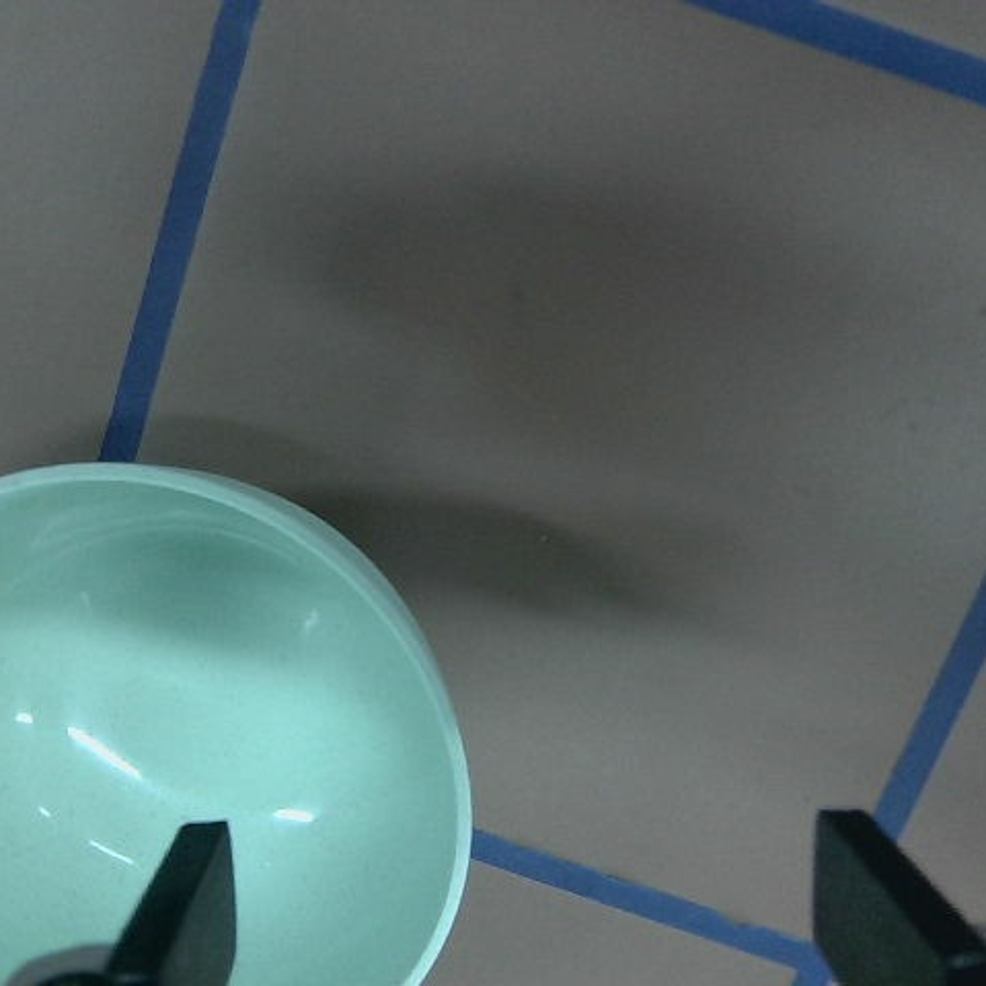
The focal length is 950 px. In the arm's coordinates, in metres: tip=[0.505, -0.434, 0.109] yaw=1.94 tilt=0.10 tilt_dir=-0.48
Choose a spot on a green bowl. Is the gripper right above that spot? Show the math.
Green bowl: at (132, 719)
Where the gripper would land: (518, 639)
Offset right in the image: about -0.105 m
Offset up in the image: about -0.020 m
Image right, in the arm's axes = (cos(yaw), sin(yaw)) = (cos(1.94), sin(1.94)) = (-0.361, 0.933)
Image up, in the arm's axes = (-sin(yaw), cos(yaw)) = (-0.933, -0.361)
Move = offset right * image right + offset up * image up = -0.105 * (-0.361, 0.933) + (-0.020) * (-0.933, -0.361) = (0.057, -0.091) m
New position = tip + move = (0.505, -0.434) + (0.057, -0.091) = (0.562, -0.525) m
Length of the move = sqrt(0.057^2 + (-0.091)^2) = 0.107 m
Lined up (within 0.02 m)? 0.107 >= 0.02, so no
